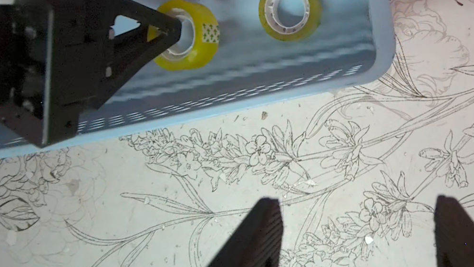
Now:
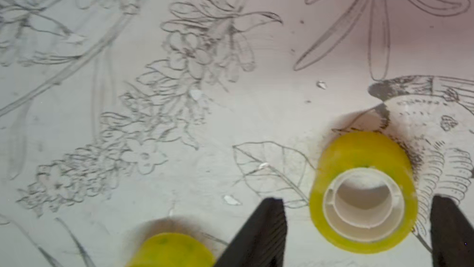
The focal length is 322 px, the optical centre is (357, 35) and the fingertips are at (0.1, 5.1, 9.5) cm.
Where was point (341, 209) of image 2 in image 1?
out of view
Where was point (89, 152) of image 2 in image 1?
[287, 254]
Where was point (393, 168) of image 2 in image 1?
out of view
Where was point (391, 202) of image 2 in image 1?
out of view
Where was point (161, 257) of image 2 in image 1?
out of view
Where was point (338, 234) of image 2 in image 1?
out of view
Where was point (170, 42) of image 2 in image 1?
[365, 203]
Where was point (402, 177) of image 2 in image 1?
out of view
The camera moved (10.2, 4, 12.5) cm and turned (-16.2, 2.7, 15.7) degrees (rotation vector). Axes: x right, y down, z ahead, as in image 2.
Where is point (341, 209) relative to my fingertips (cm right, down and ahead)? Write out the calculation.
Same point in image 1: out of view, so can't triangulate
Estimated depth ≈ 15.2 cm
Right of the camera ≈ -0.8 cm
Down from the camera ≈ 7.7 cm
Offset = (right, down, depth) − fingertips = (-0.8, 7.7, 15.2) − (0.1, 5.1, 9.5) = (-0.9, 2.6, 5.7) cm
Would closing now pinch that exact spot? no
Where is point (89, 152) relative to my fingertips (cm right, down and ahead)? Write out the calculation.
Same point in image 1: (287, 254)
Lens distortion: small
Corrected for the turn = (287, 254) rotated by (16.2, -2.7, -15.7) degrees = (324, 152)
Disparity in x = 324 − 89 = 235 px
Pixels from centre = 324 − 357 = -33 px
Depth = (focal length × move right − pixels from centre × move ahead) / disparity = (322 × 10.2 − (-33) × 12.5) / 235 = (3284.4 − (-412.5)) / 235 = 3696.9 / 235 = 15.7 cm
Right of the camera ≈ -13.1 cm
Down from the camera ≈ 5.3 cm
Offset = (right, down, depth) − fingertips = (-13.1, 5.3, 15.7) − (0.1, 5.1, 9.5) = (-13.2, 0.2, 6.2) cm
Would closing now pinch that exact spot? no
